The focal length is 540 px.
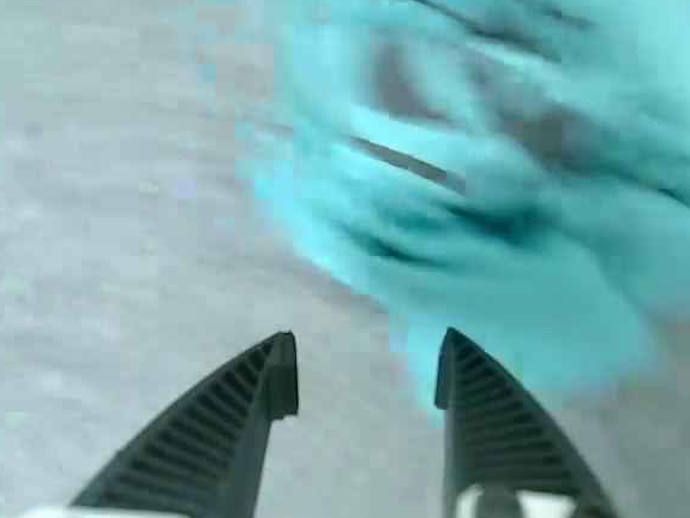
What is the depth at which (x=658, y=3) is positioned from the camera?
0.182 m

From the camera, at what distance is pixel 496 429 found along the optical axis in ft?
0.321

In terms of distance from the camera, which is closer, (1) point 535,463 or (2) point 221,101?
(1) point 535,463

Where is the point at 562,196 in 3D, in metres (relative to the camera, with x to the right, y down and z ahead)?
(0.080, -0.023, 0.205)

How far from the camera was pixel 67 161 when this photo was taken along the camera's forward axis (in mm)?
203

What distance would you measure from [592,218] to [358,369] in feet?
0.346

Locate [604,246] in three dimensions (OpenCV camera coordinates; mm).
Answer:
(96, -5, 210)

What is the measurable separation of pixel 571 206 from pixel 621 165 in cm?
2.2

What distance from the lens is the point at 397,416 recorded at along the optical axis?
227 mm

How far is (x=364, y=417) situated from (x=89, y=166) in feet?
0.481

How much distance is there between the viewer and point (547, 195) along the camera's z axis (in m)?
0.205

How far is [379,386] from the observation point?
0.224m

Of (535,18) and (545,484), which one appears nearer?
(545,484)

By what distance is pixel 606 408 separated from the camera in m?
0.223

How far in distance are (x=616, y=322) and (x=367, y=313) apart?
9.4 centimetres

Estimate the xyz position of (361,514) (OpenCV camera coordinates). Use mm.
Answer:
(7, 109, 237)

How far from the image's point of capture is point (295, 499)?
233 millimetres

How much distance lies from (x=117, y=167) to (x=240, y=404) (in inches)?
5.25

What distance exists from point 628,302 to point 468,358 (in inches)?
4.82

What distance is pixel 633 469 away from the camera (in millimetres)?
230

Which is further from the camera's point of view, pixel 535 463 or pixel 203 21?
pixel 203 21
